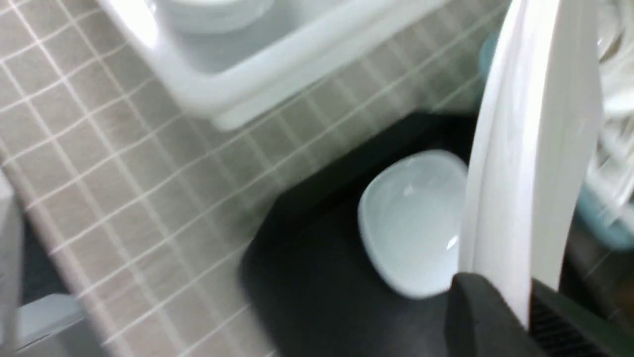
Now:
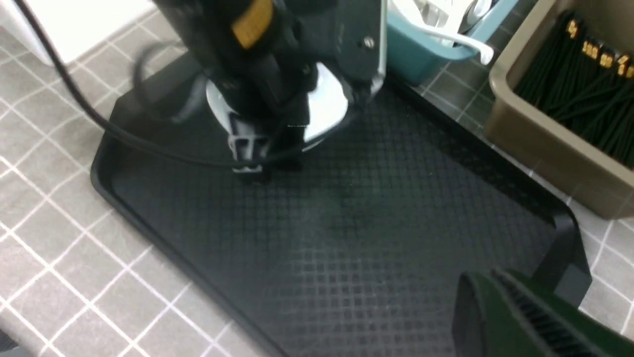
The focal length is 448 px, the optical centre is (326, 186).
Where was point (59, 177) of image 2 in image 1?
[209, 259]
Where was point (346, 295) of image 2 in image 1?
out of view
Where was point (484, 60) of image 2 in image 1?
out of view
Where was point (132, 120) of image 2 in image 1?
[286, 222]
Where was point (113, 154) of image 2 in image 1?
[261, 249]
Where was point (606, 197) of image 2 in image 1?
out of view
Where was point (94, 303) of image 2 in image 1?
out of view
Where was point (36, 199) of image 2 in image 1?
[186, 278]
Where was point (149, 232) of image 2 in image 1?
[281, 337]
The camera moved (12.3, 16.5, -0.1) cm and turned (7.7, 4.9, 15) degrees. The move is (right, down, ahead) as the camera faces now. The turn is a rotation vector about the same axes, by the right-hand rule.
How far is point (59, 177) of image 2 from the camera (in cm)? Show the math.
Same point in image 1: (209, 259)
Lens distortion: small
Corrected for the turn = (209, 259) rotated by (-7.7, -4.9, -15) degrees = (195, 360)
Disparity in y = 360 - 177 = 183 px
Pixels from centre = 360 - 186 = 174 px
Depth = (focal length * move down - pixels from centre * move ahead) / disparity = (448 * 16.5 - 174 * (-0.1)) / 183 = (7392 - (-17.4)) / 183 = 7409.4 / 183 = 40.5 cm
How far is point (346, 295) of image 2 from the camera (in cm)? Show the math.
Same point in image 1: out of view, so can't triangulate
Depth by eye ~ 40.1 cm
